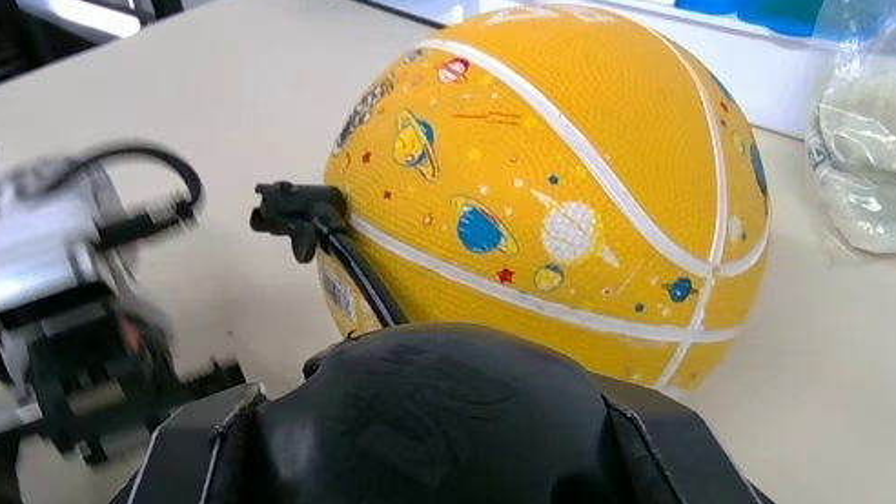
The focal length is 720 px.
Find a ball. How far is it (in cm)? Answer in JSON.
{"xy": [549, 173], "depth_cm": 21.4}
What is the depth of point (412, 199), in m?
0.232
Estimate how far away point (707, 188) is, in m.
0.220
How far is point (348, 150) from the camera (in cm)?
25.8
